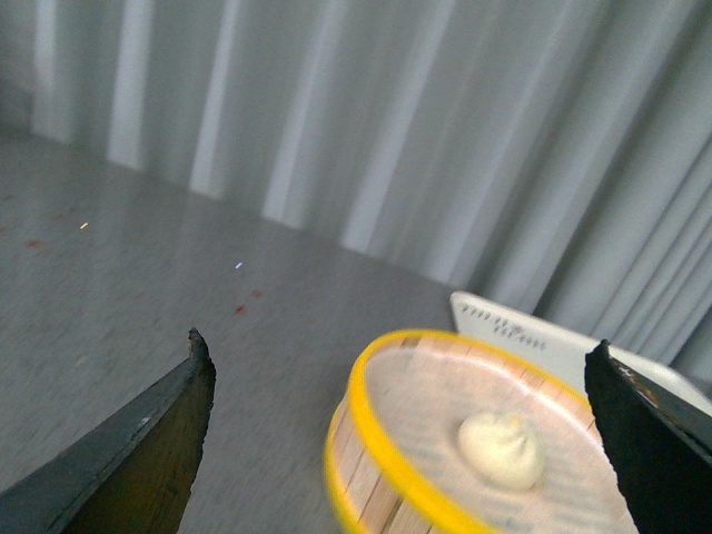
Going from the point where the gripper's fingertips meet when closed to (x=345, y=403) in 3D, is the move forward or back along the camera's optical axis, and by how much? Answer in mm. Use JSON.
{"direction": "forward", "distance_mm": 182}

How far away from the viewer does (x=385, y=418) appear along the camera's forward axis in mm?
309

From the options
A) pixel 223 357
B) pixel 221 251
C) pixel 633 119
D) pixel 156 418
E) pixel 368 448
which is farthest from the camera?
pixel 633 119

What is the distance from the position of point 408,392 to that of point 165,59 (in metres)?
0.659

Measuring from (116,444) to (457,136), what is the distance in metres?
0.702

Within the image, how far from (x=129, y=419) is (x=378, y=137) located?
674mm

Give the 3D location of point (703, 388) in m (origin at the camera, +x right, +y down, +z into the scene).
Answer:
(0.566, 0.188, 0.714)

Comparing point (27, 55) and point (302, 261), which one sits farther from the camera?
point (27, 55)

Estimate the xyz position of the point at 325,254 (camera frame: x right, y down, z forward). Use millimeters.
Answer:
(-49, -31, 727)

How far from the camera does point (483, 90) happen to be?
0.665m

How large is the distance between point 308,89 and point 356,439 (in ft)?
1.855

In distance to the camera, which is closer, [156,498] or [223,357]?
[156,498]

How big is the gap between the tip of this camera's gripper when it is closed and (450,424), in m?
0.259

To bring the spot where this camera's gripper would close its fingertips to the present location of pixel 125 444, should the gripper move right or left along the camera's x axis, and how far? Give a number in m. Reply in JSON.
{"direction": "left", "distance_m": 0.045}

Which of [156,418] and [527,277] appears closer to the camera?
[156,418]

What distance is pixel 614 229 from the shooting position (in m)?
0.690

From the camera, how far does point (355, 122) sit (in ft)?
2.335

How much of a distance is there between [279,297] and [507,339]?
0.326 meters

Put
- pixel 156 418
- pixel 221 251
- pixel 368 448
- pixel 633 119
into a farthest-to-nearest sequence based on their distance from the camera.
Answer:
pixel 633 119 > pixel 221 251 > pixel 368 448 > pixel 156 418

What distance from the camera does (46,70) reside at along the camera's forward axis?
719mm

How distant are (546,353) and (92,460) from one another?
0.647 m

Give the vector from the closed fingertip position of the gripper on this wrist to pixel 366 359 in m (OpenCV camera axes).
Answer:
(-0.001, 0.038, 0.205)

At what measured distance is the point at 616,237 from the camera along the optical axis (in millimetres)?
689

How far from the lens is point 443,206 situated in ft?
2.423

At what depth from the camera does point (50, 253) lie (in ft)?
1.422

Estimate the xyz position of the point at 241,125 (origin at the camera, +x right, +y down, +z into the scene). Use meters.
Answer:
(-0.186, -0.243, 0.726)

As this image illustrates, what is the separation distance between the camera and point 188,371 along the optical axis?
0.087m
